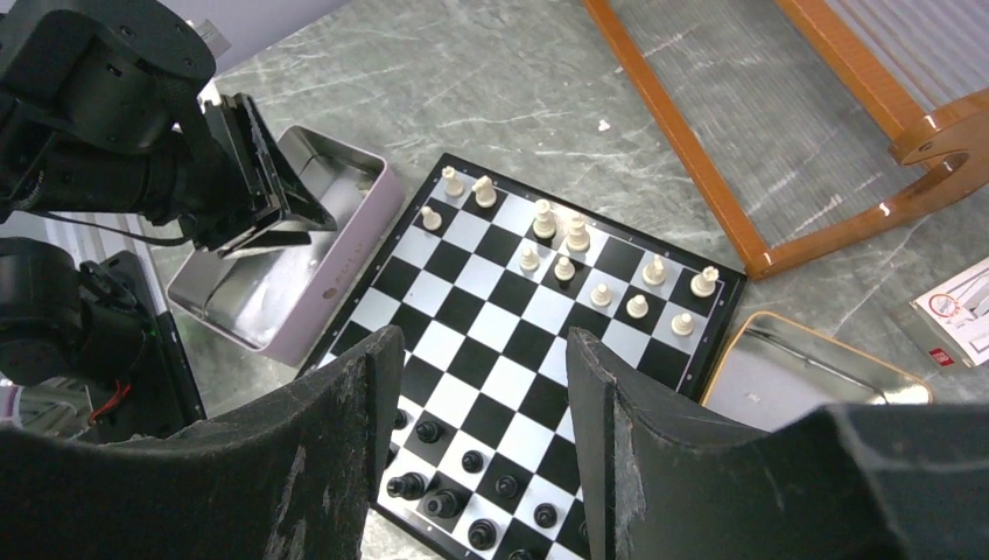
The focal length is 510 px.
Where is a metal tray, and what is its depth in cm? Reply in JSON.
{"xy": [787, 370], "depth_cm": 37.1}
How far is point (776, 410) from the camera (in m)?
0.36
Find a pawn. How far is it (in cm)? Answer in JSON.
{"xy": [430, 218], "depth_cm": 43.3}
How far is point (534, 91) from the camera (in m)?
0.50
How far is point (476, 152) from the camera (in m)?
0.48
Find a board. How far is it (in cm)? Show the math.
Position in the image: (485, 315)
Opposite edges: (404, 528), (607, 219)
Span in pixels = √((607 − 404)² + (528 − 219)²) = 370 px
Physical span ≈ 28.1 cm
Depth = focal length × physical span ÷ span in pixels = 510 × 28.1 ÷ 370 = 38.7 cm
